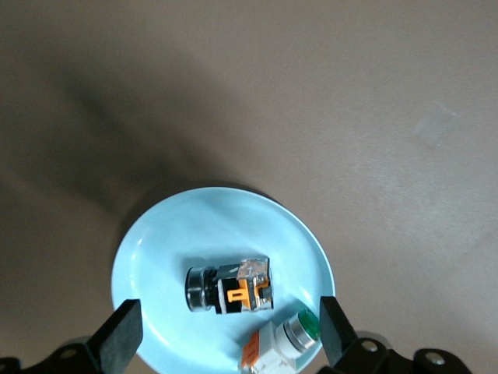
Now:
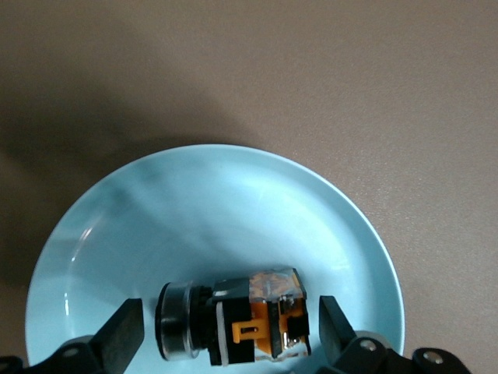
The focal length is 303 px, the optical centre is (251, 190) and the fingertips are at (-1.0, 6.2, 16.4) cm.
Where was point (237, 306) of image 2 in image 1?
[230, 282]
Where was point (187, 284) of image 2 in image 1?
[202, 268]
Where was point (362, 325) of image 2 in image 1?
[309, 287]
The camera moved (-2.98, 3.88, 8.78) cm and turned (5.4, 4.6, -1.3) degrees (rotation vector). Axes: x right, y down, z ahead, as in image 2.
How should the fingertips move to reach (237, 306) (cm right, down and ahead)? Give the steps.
In image 1: (230, 282)
Lens distortion: small
Corrected for the turn = (230, 282) rotated by (-5.4, -4.6, 1.3) degrees = (202, 314)
Disparity in x = 202 − 237 = -35 px
Pixels from centre = 202 − 251 = -49 px
Depth = (focal length × move right − pixels from centre × move ahead) / disparity = (303 × (-2.98) − (-49) × 8.78) / (-35) = (-902.94 − (-430.22)) / (-35) = -472.72 / (-35) = 13.5 cm
Right of the camera = (x − centre x) × depth / focal length = (237 − 251) × 13.5 / 303 = -0.6 cm
Down from the camera = (y − centre y) × depth / focal length = (306 − 190) × 13.5 / 303 = 5.2 cm
From the fingertips = (right, down, depth) − fingertips = (-0.6, 5.2, 13.5) − (-1.0, 6.2, 16.4) = (0.4, -1.0, -2.9) cm
Between the fingers? maybe
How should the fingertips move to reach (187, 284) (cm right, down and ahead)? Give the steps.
In image 1: (202, 268)
Lens distortion: small
Corrected for the turn = (202, 268) rotated by (-5.4, -4.6, 1.3) degrees = (173, 299)
Disparity in y = 299 − 284 = 15 px
Pixels from centre = 299 − 190 = 109 px
Depth = (focal length × move down − pixels from centre × move ahead) / disparity = (303 × 3.88 − 109 × 8.78) / 15 = (1175.64 − 957.02) / 15 = 218.62 / 15 = 14.6 cm
Right of the camera = (x − centre x) × depth / focal length = (187 − 251) × 14.6 / 303 = -3.1 cm
Down from the camera = (y − centre y) × depth / focal length = (284 − 190) × 14.6 / 303 = 4.5 cm
From the fingertips = (right, down, depth) − fingertips = (-3.1, 4.5, 14.6) − (-1.0, 6.2, 16.4) = (-2.1, -1.7, -1.8) cm
Between the fingers? maybe
